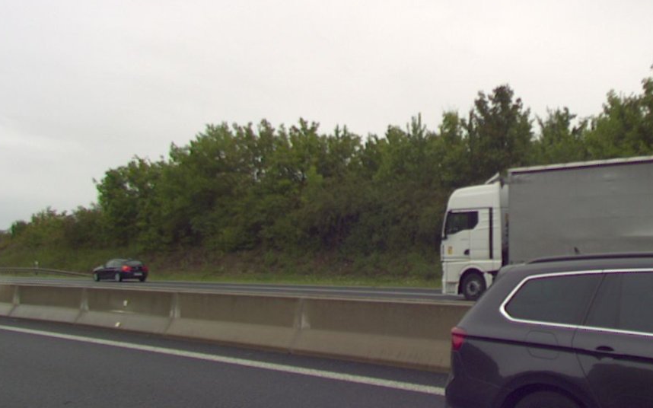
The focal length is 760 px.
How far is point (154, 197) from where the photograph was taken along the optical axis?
213 ft

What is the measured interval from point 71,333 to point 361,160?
35.8m

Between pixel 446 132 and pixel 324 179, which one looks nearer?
pixel 446 132

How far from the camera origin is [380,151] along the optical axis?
51.0 m

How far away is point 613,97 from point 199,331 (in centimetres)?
3029

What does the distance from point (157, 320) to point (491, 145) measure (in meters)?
30.2

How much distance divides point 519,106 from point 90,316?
102 feet

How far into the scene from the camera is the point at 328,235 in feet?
154

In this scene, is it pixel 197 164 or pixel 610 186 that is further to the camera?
pixel 197 164

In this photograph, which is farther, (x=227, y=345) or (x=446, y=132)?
(x=446, y=132)

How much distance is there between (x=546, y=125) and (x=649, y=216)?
29.7 metres

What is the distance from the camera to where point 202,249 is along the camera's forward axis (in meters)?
57.2

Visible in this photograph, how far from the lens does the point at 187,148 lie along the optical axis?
5844 cm

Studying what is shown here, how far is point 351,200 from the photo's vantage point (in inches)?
1813

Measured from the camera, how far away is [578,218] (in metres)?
20.9

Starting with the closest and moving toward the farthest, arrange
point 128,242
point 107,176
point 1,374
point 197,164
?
point 1,374 < point 197,164 < point 128,242 < point 107,176

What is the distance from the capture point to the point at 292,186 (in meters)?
53.7

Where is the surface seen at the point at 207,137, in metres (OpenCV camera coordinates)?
(-8.84, -4.85, 59.38)

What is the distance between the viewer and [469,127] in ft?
147

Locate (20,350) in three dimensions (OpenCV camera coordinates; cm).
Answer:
(-485, 230, 1277)

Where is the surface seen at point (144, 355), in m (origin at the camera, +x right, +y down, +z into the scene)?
(-2.71, 2.23, 11.82)

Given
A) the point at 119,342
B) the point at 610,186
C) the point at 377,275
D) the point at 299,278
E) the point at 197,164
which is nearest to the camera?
the point at 119,342

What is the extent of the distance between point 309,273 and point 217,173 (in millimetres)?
17356
